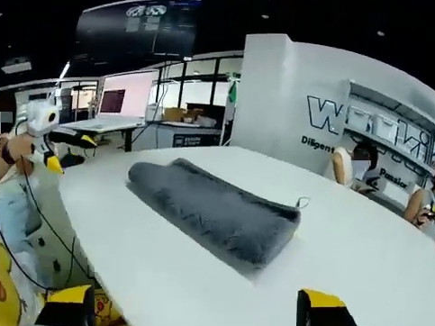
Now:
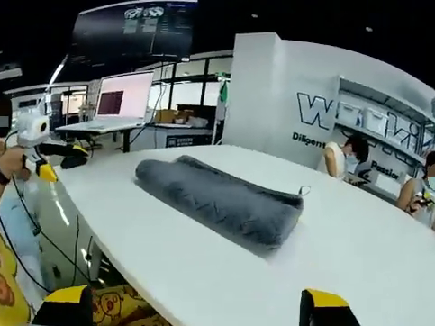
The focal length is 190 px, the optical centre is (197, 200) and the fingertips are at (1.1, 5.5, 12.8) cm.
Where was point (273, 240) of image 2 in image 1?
[258, 260]
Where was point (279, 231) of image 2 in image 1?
[266, 250]
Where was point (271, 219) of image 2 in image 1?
[257, 235]
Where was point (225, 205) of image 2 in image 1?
[211, 217]
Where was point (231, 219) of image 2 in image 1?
[216, 233]
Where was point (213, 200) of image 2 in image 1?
[199, 211]
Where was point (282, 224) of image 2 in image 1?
[271, 240]
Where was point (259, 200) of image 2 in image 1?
[251, 212]
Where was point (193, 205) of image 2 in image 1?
[178, 215]
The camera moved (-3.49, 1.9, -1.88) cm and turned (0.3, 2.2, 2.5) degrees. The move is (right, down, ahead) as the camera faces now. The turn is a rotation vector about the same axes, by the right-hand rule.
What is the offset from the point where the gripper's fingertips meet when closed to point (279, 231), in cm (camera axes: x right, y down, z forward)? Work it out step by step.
Same point in image 1: (266, 250)
Lens distortion: too large to triangulate
Depth by eye ≈ 26.5 cm
Right of the camera ≈ 12.4 cm
Down from the camera ≈ 4.7 cm
From the fingertips = (right, down, depth) - fingertips = (12.4, 4.7, 26.5) - (1.1, 5.5, 12.8) = (11.3, -0.8, 13.7) cm
Between the fingers? no
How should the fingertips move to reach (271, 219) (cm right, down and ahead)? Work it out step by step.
Same point in image 1: (257, 235)
Lens distortion: too large to triangulate
Depth by eye ≈ 28.5 cm
Right of the camera ≈ 11.8 cm
Down from the camera ≈ 2.9 cm
From the fingertips = (right, down, depth) - fingertips = (11.8, 2.9, 28.5) - (1.1, 5.5, 12.8) = (10.7, -2.6, 15.7) cm
Between the fingers? no
